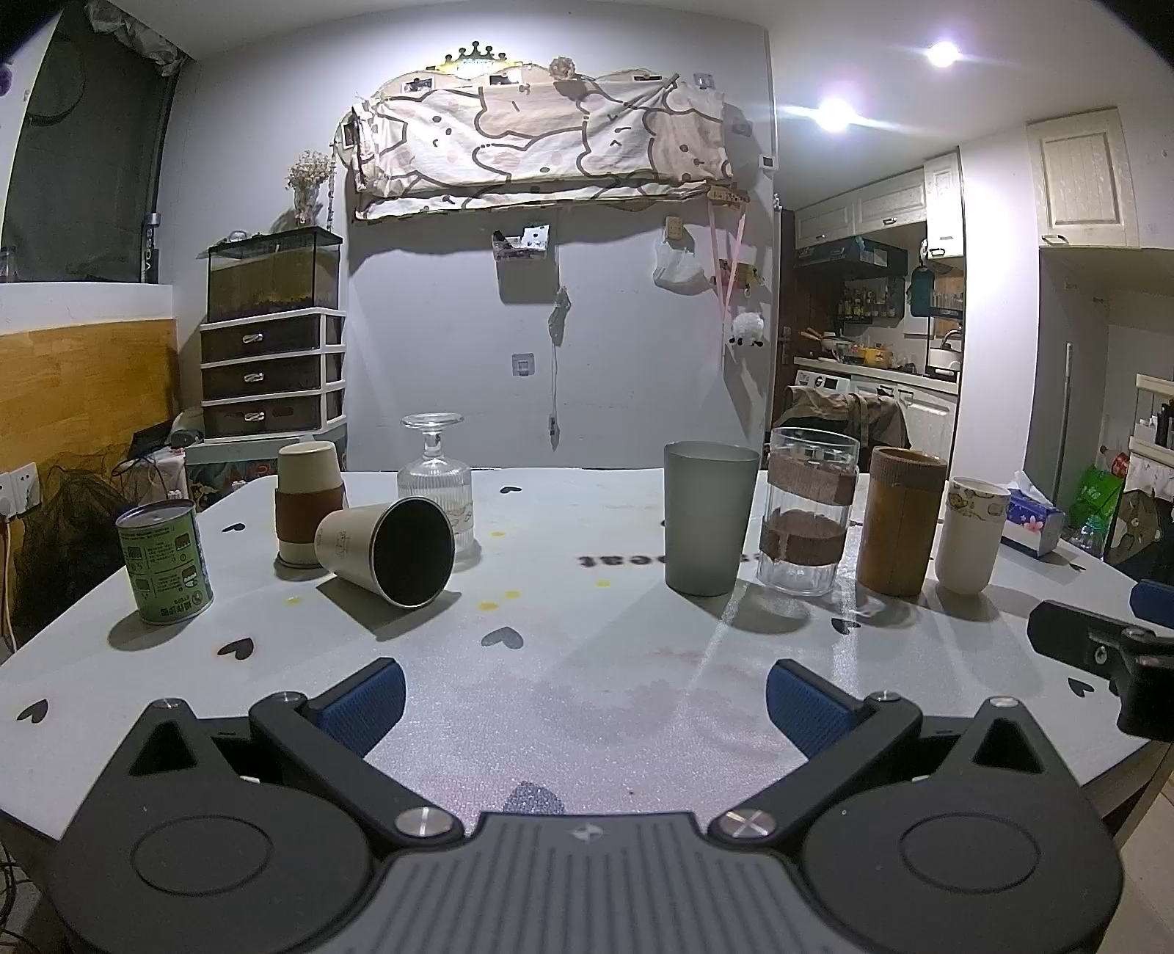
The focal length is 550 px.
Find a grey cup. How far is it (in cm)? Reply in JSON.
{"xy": [706, 478], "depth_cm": 38.7}
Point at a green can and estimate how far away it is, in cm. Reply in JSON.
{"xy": [161, 538], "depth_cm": 31.9}
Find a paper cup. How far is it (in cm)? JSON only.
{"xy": [397, 551], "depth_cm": 40.9}
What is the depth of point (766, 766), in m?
0.244
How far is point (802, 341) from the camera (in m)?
3.287
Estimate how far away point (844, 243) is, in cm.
255.5
